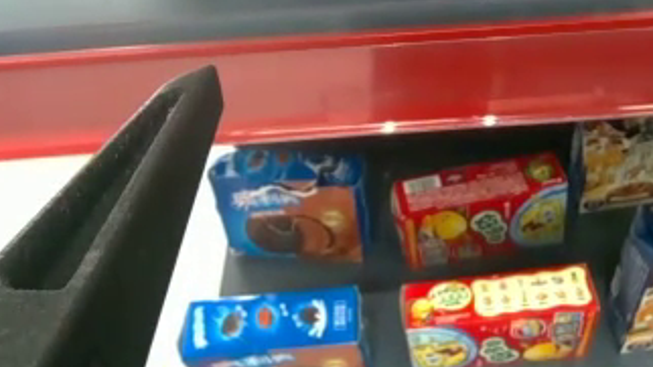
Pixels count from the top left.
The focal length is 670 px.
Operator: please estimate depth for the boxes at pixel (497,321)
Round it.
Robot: 19 inches
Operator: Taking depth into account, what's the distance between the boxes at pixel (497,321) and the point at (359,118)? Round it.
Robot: 12 inches
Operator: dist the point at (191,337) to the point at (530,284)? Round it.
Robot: 10 inches
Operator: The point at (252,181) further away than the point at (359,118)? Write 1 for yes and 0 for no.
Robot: 1
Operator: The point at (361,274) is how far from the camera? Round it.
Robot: 24 inches
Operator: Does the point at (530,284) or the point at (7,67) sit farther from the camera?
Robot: The point at (530,284)
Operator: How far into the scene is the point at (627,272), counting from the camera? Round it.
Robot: 20 inches
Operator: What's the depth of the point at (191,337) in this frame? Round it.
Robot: 20 inches
